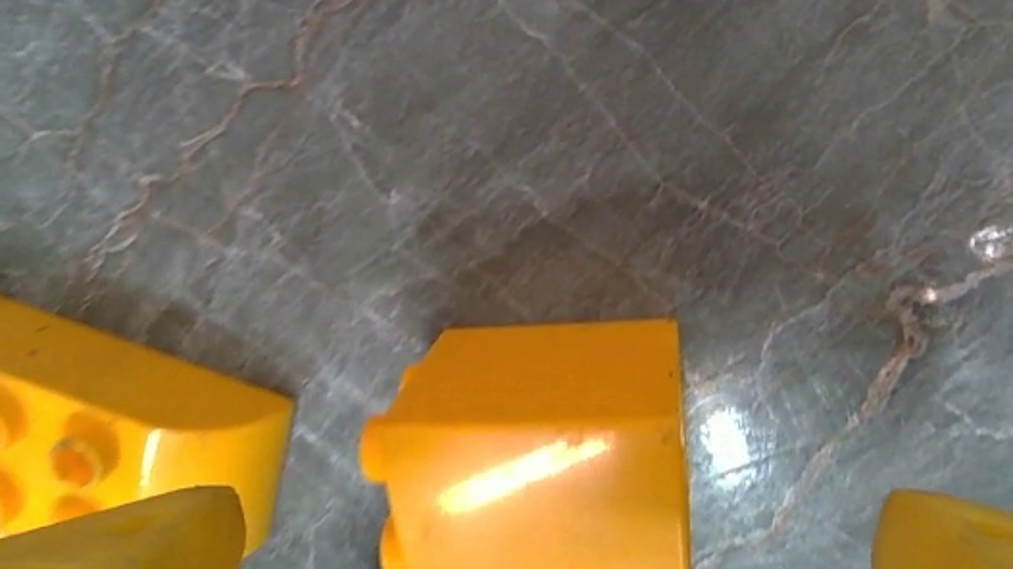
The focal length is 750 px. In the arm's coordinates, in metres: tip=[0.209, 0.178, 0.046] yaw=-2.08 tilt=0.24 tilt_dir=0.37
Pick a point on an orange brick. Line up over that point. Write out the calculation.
Orange brick: pixel (543, 500)
Spot straight below the gripper: (564, 519)
Gap right in the picture ≈ -0.004 m
Gap up in the picture ≈ 0.003 m
Picture right, in the arm's axes = (cos(yaw), sin(yaw)) = (cos(-2.08), sin(-2.08)) = (-0.487, -0.873)
Picture up, in the arm's axes = (-sin(yaw), cos(yaw)) = (0.873, -0.487)
Move = gap right × picture right + gap up × picture up = -0.004 × (-0.487, -0.873) + 0.003 × (0.873, -0.487) = (0.005, 0.002) m
Goal = tip + move = (0.209, 0.178) + (0.005, 0.002) = (0.214, 0.180) m
Distance to move = √(0.005² + 0.002²) = 0.005 m
Lined up to begin with (within 0.02 m)? 0.005 < 0.02, so yes
